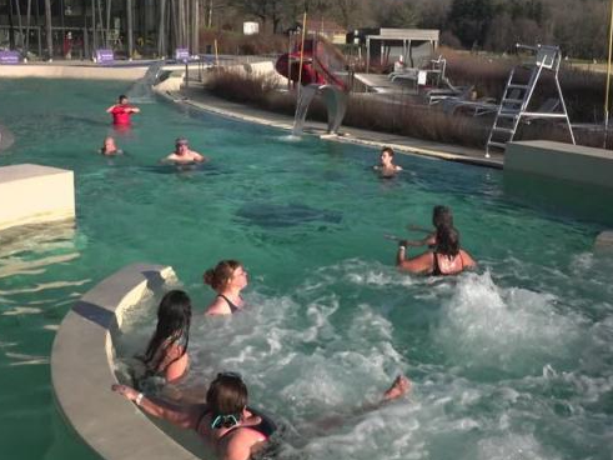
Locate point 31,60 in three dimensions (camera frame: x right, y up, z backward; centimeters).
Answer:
(-1365, 840, -3676)

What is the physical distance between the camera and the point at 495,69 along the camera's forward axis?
98.2 feet

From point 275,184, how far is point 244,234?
118 inches

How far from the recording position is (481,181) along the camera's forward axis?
1240cm

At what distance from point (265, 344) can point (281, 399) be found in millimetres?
853

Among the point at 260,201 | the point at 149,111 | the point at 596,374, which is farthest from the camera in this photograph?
the point at 149,111

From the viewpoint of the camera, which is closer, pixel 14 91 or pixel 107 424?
pixel 107 424

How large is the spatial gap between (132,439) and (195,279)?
3.92 meters

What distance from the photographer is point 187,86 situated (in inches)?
1042

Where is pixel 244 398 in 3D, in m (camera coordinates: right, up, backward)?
(-0.34, -0.92, -4.07)

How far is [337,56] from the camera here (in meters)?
33.5

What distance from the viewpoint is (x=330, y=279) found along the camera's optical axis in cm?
767

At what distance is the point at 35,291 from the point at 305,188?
5827mm

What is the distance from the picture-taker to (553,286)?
7510mm

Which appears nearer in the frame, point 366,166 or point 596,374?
point 596,374

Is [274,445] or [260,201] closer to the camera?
[274,445]

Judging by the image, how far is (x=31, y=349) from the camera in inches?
222

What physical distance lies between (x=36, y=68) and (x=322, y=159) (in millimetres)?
22163

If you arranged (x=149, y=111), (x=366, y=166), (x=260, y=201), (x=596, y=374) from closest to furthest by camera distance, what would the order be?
(x=596, y=374) → (x=260, y=201) → (x=366, y=166) → (x=149, y=111)

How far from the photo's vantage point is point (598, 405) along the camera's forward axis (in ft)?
17.0

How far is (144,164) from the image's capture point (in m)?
13.3

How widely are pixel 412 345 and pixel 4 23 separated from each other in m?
38.3

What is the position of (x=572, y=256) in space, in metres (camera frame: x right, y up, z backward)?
(3.06, -0.31, -8.56)
